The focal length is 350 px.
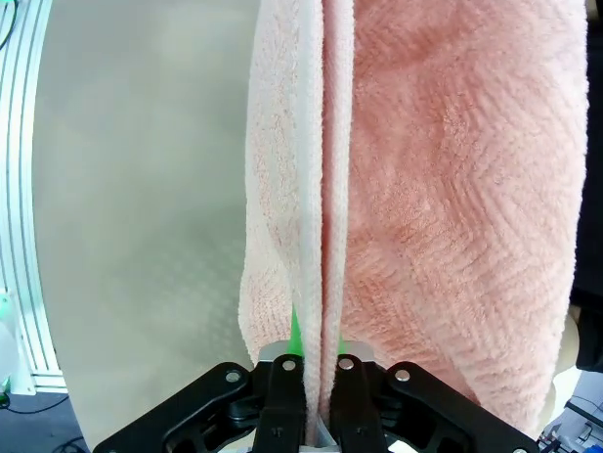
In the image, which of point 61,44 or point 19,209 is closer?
point 61,44

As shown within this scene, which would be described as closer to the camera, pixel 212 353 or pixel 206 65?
pixel 206 65

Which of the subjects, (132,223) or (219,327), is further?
(219,327)

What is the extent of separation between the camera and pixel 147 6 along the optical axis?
0.43 meters

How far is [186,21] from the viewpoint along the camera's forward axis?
0.45m

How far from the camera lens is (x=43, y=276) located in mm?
438

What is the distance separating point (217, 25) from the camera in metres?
0.47

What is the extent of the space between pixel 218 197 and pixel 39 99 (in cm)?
32.2

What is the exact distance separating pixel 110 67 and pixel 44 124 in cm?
13.0

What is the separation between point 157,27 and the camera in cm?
44.1

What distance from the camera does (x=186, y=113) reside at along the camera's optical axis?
1.576 ft

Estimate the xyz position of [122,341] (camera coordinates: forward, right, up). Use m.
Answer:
(0.498, -0.287, -0.184)

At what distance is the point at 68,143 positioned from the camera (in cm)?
42.5

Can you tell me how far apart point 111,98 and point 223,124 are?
0.17 m

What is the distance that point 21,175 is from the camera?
1.680ft

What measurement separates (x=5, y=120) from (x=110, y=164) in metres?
0.31

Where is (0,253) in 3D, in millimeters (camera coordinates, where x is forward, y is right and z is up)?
(512, -590, -51)

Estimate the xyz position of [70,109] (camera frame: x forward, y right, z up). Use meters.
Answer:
(0.418, -0.334, 0.171)

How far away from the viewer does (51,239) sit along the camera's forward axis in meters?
0.43

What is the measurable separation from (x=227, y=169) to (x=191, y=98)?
121mm

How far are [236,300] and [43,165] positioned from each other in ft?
1.22
